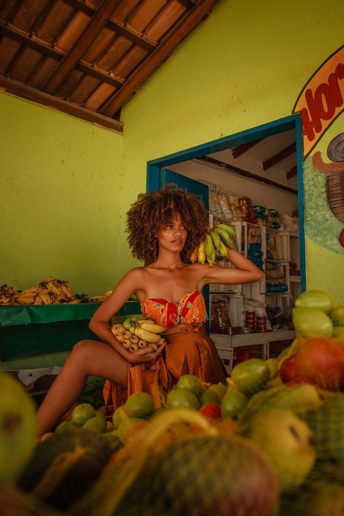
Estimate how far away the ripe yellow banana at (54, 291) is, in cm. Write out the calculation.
Edges: (48, 282), (61, 299)
Physical size ≈ 19.8 cm
Size in pixels = √((61 - 48)² + (299 - 282)²) = 21 px
Focal length ≈ 340 px
Depth = focal length · physical size / size in pixels = 340 · 19.8 / 21 = 320.6 cm
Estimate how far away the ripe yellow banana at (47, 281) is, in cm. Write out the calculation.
Edges: (39, 284), (56, 279)
Physical size ≈ 17.0 cm
Size in pixels = √((56 - 39)² + (284 - 279)²) = 18 px
Depth = focal length · physical size / size in pixels = 340 · 17.0 / 18 = 321.1 cm
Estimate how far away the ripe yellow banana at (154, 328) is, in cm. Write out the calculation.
Edges: (141, 324), (163, 331)
Physical size ≈ 13.7 cm
Size in pixels = √((163 - 141)² + (331 - 324)²) = 23 px
Depth = focal length · physical size / size in pixels = 340 · 13.7 / 23 = 202.5 cm
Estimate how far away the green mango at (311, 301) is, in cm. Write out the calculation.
Edges: (295, 300), (333, 308)
Physical size ≈ 9.8 cm
Size in pixels = √((333 - 295)² + (308 - 300)²) = 39 px
Depth = focal length · physical size / size in pixels = 340 · 9.8 / 39 = 85.4 cm
